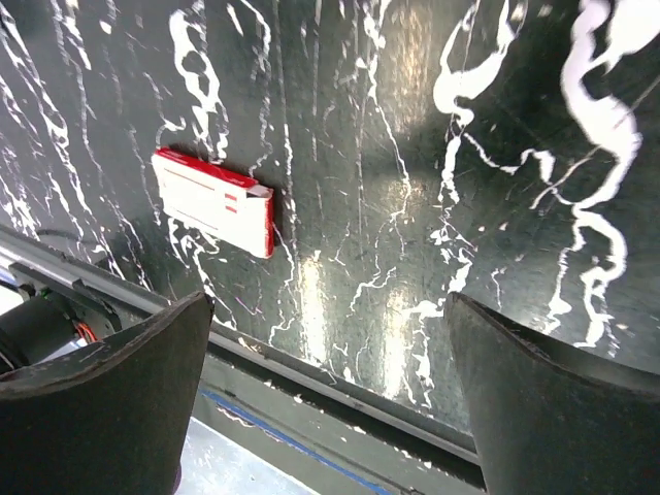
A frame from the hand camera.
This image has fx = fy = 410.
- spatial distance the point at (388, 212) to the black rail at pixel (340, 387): 14.7 centimeters
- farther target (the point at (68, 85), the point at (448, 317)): The point at (68, 85)
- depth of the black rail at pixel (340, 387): 27.5 centimeters
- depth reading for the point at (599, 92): 11.9 centimeters
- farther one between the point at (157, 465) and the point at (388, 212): The point at (388, 212)
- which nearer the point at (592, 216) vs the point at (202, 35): The point at (592, 216)
